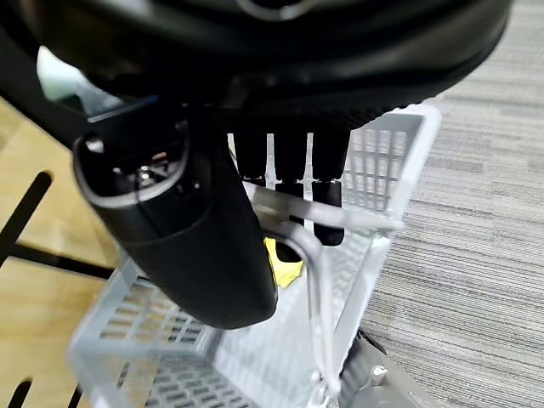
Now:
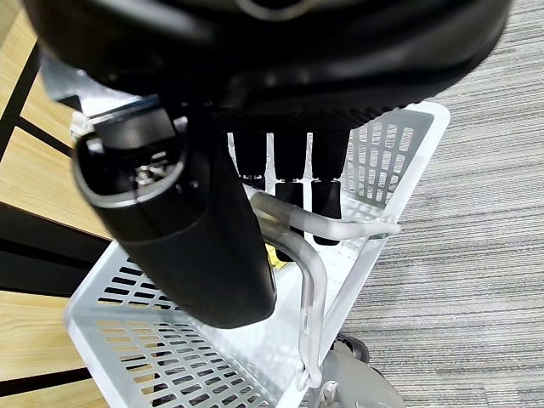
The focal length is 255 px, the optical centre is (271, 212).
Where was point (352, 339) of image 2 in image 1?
[373, 339]
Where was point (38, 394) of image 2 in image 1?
[99, 282]
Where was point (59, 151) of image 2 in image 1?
hidden
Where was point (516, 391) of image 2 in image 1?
out of view
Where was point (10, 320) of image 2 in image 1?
hidden
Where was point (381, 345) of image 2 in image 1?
[399, 357]
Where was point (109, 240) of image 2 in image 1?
hidden
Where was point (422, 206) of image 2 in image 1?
[483, 242]
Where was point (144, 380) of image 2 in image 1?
hidden
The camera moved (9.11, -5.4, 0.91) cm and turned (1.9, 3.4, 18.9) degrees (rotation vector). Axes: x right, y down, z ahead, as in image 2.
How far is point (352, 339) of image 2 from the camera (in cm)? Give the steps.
Match in image 1: (373, 339)
Lens distortion: small
Corrected for the turn = (373, 339) rotated by (-1.9, -3.4, -18.9) degrees = (394, 309)
Shift in x = 394 - 352 = 42 px
Pixels from centre = 394 - 271 = 123 px
Depth = (focal length * move right - pixels from centre * move ahead) / shift = (255 * 9.11 - 123 * 0.91) / 42 = (2323.05 - 111.93) / 42 = 2211.12 / 42 = 52.6 cm
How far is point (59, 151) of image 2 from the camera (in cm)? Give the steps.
Match in image 1: hidden, so can't triangulate
Depth by eye: about 39.8 cm
